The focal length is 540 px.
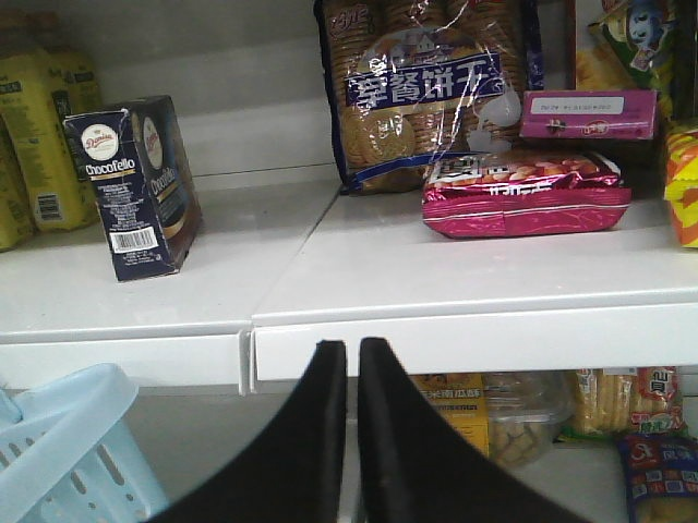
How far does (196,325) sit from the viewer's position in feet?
1.038

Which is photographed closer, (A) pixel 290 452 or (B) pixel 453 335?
(A) pixel 290 452

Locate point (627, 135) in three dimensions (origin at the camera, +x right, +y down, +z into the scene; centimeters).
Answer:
(18.9, -7.6, 37.2)

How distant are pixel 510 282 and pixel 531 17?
315 millimetres

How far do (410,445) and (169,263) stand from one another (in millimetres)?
349

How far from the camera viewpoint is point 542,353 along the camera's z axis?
0.260 meters

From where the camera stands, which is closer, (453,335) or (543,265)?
(453,335)

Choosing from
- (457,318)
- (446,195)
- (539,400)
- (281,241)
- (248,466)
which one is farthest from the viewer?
(539,400)

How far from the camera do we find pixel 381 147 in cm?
50.2

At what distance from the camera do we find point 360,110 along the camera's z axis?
1.650ft

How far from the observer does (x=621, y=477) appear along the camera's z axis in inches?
21.22

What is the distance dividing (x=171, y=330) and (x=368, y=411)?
253 mm

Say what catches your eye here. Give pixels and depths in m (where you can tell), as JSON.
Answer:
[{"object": "clear-wrapped biscuit pack", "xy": [425, 88]}, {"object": "white shelf lip", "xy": [458, 333], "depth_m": 0.268}, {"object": "pink packet", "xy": [525, 191], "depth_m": 0.336}]

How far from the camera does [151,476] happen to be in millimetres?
291

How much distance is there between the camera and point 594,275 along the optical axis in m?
0.283

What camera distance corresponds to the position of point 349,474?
602 mm

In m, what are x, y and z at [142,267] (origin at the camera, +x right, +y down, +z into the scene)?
(-0.151, 0.016, 0.392)

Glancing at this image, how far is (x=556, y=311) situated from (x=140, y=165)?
11.02 inches
